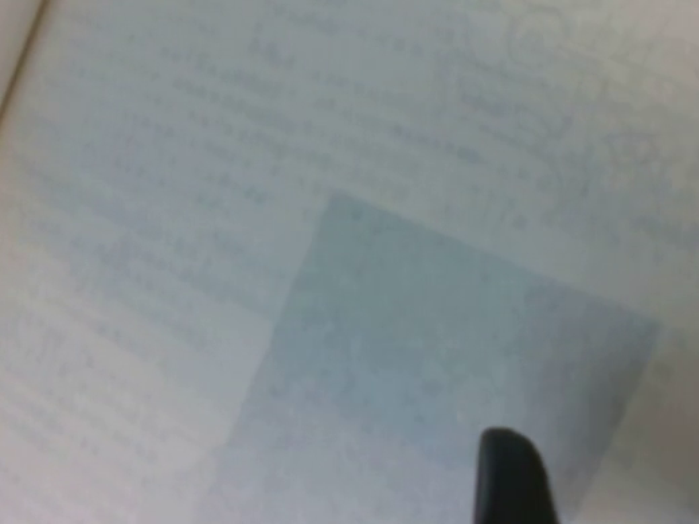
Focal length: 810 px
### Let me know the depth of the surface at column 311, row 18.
approximately 16.2cm

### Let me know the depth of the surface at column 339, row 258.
approximately 15.3cm

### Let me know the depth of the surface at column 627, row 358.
approximately 13.0cm

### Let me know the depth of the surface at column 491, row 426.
approximately 13.7cm

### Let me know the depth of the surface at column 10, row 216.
approximately 18.7cm

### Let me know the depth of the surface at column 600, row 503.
approximately 12.9cm

